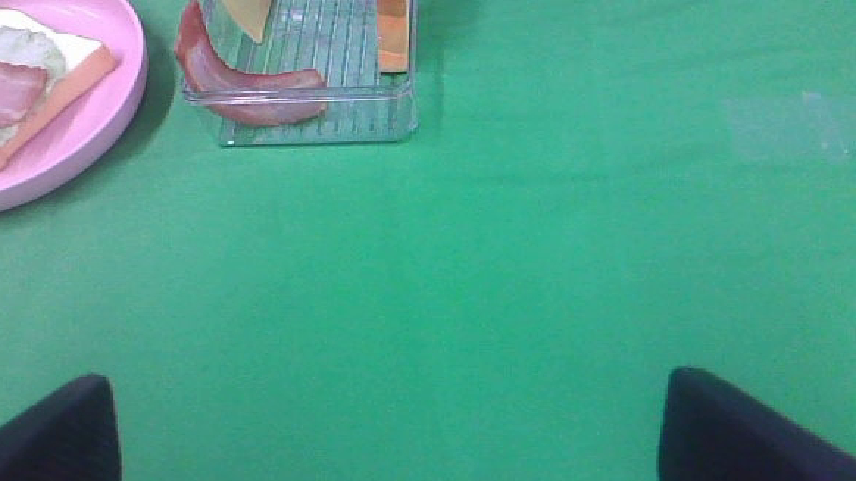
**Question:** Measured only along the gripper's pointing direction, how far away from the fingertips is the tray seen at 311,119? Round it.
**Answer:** approximately 33 centimeters

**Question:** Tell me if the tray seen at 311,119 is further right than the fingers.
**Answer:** no

